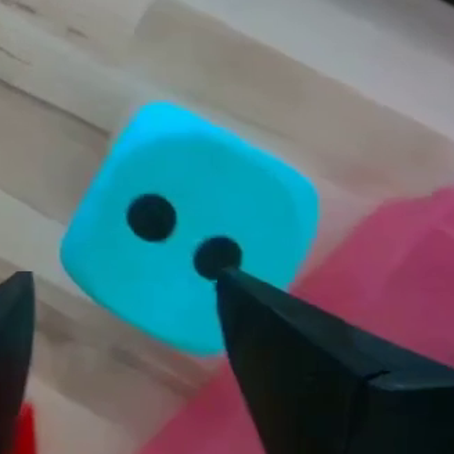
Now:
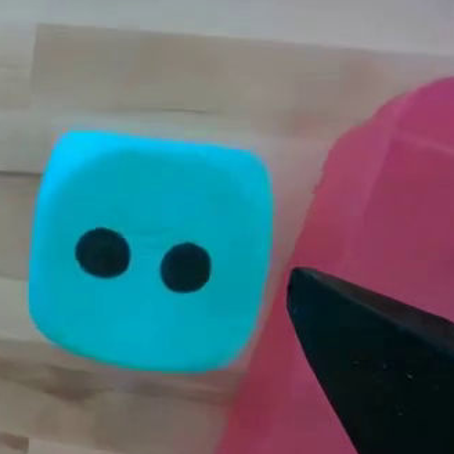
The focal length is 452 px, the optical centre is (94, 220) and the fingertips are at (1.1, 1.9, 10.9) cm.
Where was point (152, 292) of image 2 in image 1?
[181, 269]
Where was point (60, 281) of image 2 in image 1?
[104, 229]
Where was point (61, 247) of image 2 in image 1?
[116, 198]
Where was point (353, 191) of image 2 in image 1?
[378, 254]
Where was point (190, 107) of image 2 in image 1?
[264, 123]
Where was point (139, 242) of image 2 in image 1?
[187, 221]
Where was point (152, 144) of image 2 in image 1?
[233, 141]
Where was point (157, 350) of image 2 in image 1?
[164, 320]
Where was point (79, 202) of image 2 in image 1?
[149, 167]
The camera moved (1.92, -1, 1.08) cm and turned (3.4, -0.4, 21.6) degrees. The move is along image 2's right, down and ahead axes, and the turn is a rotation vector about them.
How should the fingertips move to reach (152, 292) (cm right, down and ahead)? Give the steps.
In image 1: (181, 269)
Lens distortion: small
Without the rotation = (181, 269) rotated by (-3.4, 0.4, -21.6) degrees = (202, 259)
Disparity in x = 202 - 152 = 50 px
Pixels from centre = 202 - 94 = 108 px
Depth = (focal length * move right - pixels from centre * move ahead) / disparity = (452 * 1.92 - 108 * 1.08) / 50 = (867.84 - 116.64) / 50 = 751.2 / 50 = 15.0 cm
Right of the camera = (x - centre x) * depth / focal length = (152 - 94) * 15.0 / 452 = 1.9 cm
Down from the camera = (y - centre y) * depth / focal length = (292 - 220) * 15.0 / 452 = 2.4 cm
From the fingertips = (right, down, depth) - fingertips = (1.9, 2.4, 15.0) - (1.1, 1.9, 10.9) = (0.8, 0.5, 4.1) cm
Between the fingers? no
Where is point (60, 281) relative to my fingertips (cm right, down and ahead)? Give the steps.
In image 1: (104, 229)
Lens distortion: small
Without the rotation = (104, 229) rotated by (-3.4, 0.4, -21.6) degrees = (115, 250)
Disparity in x = 115 - 60 = 55 px
Pixels from centre = 115 - 94 = 21 px
Depth = (focal length * move right - pixels from centre * move ahead) / disparity = (452 * 1.92 - 21 * 1.08) / 55 = (867.84 - 22.68) / 55 = 845.16 / 55 = 15.4 cm
Right of the camera = (x - centre x) * depth / focal length = (60 - 94) * 15.4 / 452 = -1.2 cm
Down from the camera = (y - centre y) * depth / focal length = (281 - 220) * 15.4 / 452 = 2.1 cm
From the fingertips = (right, down, depth) - fingertips = (-1.2, 2.1, 15.4) - (1.1, 1.9, 10.9) = (-2.3, 0.2, 4.5) cm
Between the fingers? no
